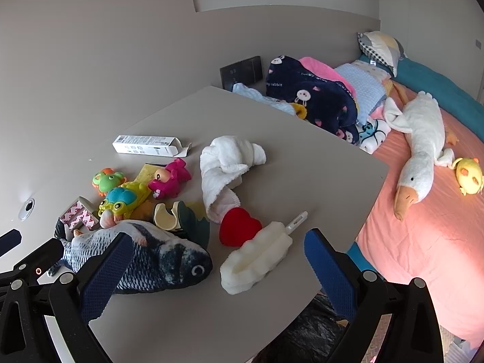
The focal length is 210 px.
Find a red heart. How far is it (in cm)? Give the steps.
Pixel: (238, 228)
Edges: (224, 245), (249, 214)
Size in the image = √((249 − 224)² + (245 − 214)²) = 40 px
Actual size ≈ 4.4 cm
Distance = focal length × actual size / size in the image = 210 × 4.4 / 40 = 23.1 cm
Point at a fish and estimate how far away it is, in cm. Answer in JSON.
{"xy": [164, 262], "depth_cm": 18.4}
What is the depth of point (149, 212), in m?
0.247
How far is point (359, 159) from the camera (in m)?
0.287
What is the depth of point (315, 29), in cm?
71.4
